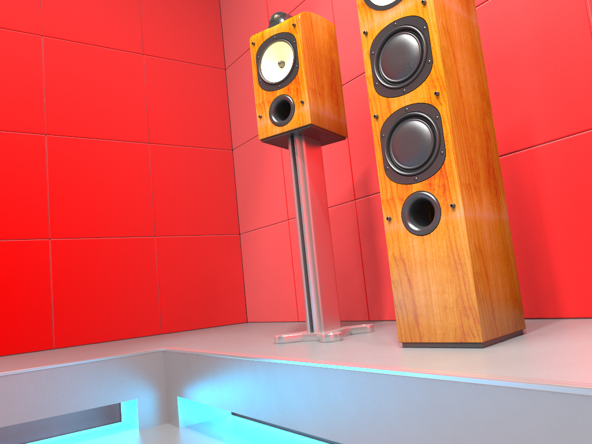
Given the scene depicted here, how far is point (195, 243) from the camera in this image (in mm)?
2778

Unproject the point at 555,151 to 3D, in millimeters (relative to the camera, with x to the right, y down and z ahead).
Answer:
(736, -199, 1452)

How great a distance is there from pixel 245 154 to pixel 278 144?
1.22 meters

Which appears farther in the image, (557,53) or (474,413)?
(557,53)

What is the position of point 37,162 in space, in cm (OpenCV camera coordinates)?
(-120, -28, 239)

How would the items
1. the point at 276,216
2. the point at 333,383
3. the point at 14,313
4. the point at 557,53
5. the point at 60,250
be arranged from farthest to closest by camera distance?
the point at 276,216, the point at 60,250, the point at 14,313, the point at 557,53, the point at 333,383

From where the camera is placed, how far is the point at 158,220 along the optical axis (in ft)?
8.80

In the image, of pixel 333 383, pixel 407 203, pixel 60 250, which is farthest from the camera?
pixel 60 250

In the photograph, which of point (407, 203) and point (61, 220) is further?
point (61, 220)

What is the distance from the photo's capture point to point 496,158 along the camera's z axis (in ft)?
4.08

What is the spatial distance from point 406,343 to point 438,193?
0.35m

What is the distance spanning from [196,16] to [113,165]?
1.07m

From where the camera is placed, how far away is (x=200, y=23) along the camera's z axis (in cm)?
303

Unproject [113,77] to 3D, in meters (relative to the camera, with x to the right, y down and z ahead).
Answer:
(-0.95, -0.75, 2.67)

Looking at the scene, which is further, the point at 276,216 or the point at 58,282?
the point at 276,216

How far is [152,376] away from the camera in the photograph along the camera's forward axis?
1.74 meters

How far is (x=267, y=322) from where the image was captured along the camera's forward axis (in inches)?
107

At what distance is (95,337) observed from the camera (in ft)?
7.91

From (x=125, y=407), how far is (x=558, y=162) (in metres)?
1.61

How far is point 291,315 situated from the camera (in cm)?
253

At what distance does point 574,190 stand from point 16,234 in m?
2.21

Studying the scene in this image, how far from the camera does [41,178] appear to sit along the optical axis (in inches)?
94.2

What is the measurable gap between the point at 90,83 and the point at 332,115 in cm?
153
